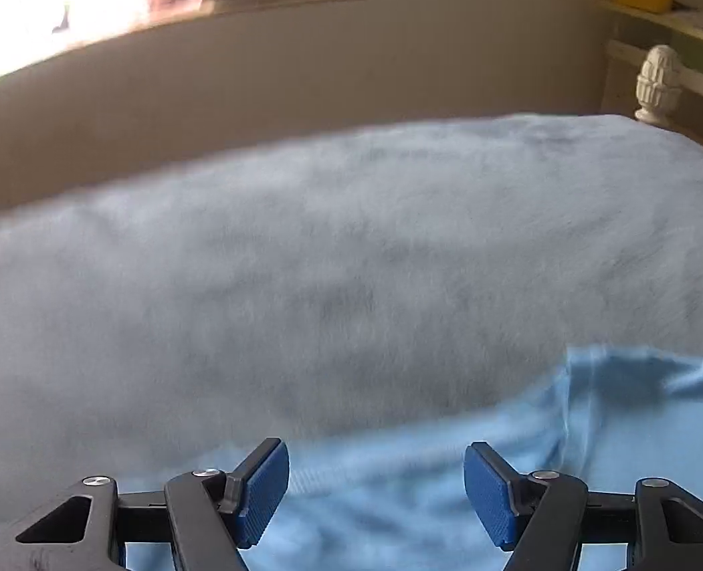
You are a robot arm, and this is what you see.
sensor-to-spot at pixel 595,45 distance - 126.1 cm.
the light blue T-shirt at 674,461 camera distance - 21.8 cm.
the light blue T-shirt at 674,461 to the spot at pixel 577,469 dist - 6.1 cm.
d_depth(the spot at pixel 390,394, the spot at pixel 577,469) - 4.9 cm.
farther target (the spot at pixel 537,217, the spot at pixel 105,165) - The spot at pixel 105,165.
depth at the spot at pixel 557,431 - 24.2 cm.
